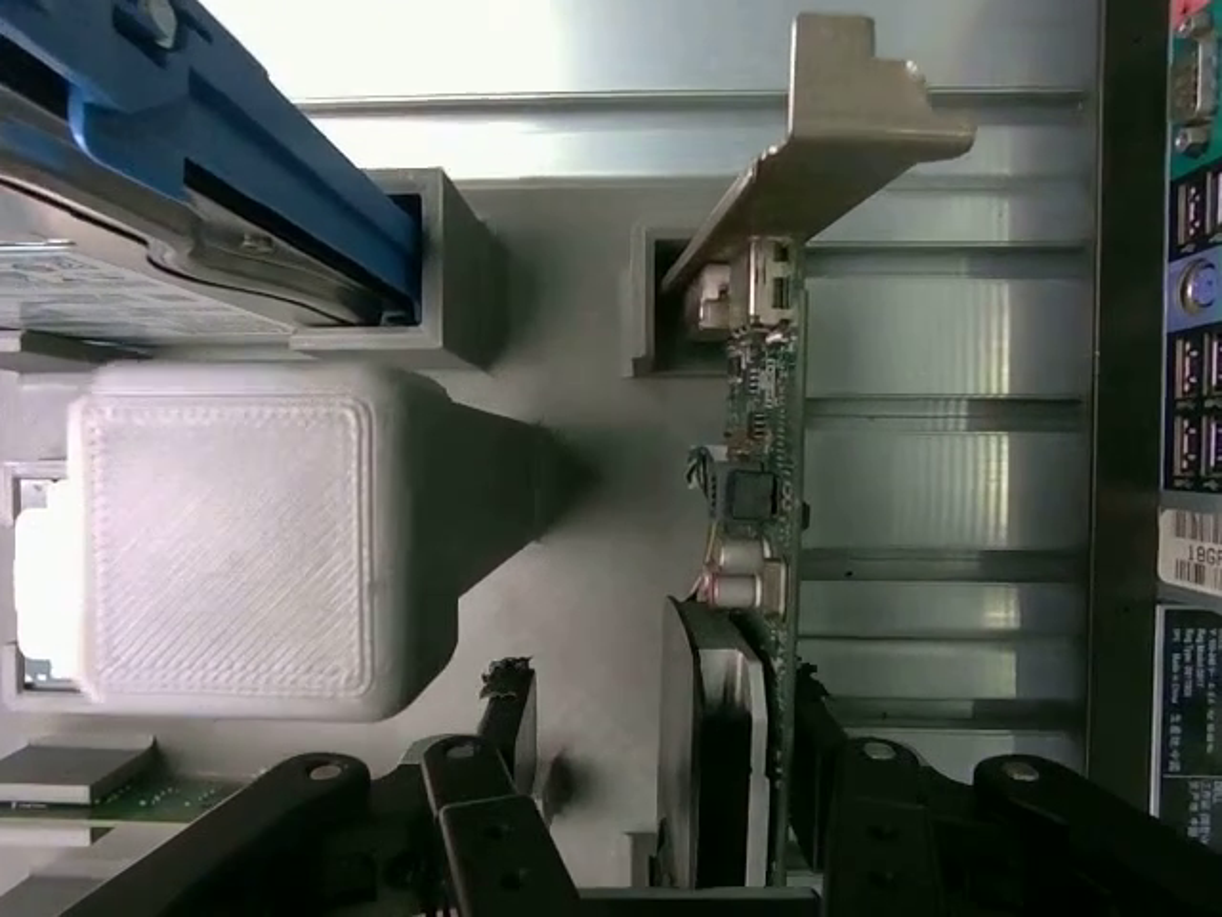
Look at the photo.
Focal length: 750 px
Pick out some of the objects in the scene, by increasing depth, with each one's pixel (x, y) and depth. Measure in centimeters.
- white plastic box: [272, 541], 5.6 cm
- green circuit board: [766, 367], 12.7 cm
- green circuit board: [165, 799], 18.7 cm

